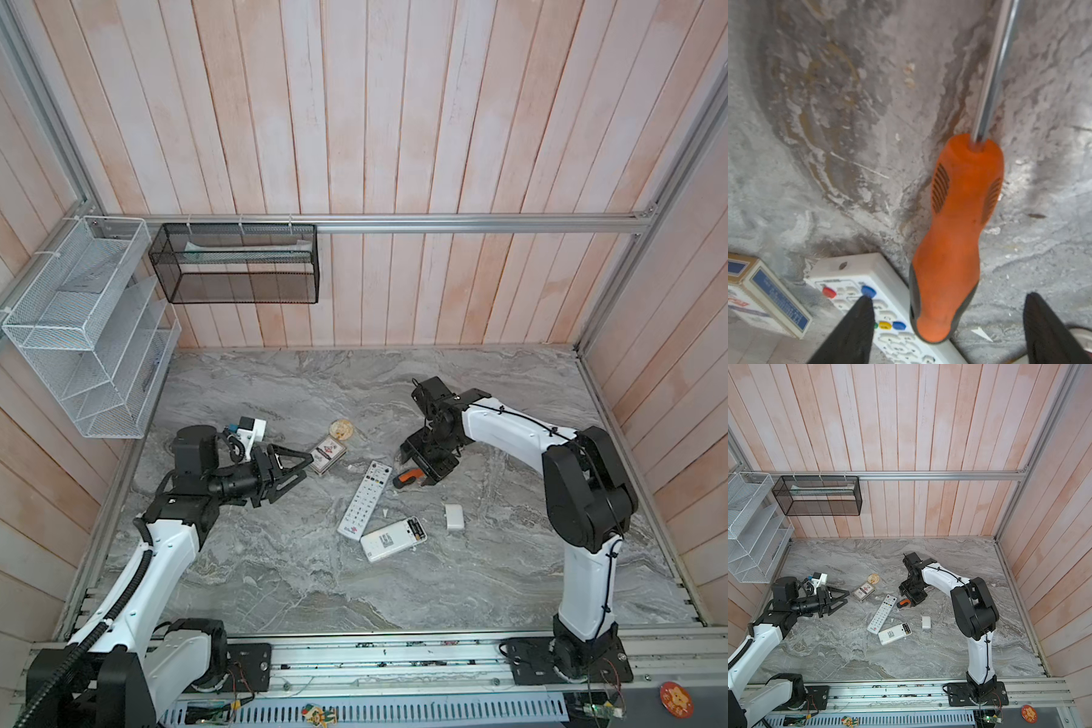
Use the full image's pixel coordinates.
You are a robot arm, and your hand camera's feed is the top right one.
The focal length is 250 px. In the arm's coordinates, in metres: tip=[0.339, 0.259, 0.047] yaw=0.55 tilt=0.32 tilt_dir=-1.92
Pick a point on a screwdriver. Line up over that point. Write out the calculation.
Screwdriver: at (954, 225)
Spot straight below the gripper: (945, 302)
Error right in the picture ≈ 0.001 m
Error up in the picture ≈ 0.034 m
Picture right, in the arm's axes = (cos(yaw), sin(yaw)) = (cos(0.55), sin(0.55)) = (0.853, 0.523)
Picture up, in the arm's axes = (-sin(yaw), cos(yaw)) = (-0.523, 0.853)
Move = error right × picture right + error up × picture up = 0.001 × (0.853, 0.523) + 0.034 × (-0.523, 0.853) = (-0.017, 0.030) m
Target = tip + move = (0.339, 0.259) + (-0.017, 0.030) = (0.322, 0.289) m
Distance to move = √((-0.017)² + 0.030²) = 0.034 m
Lined up to begin with (within 0.02 m)? 0.034 ≥ 0.02, so no
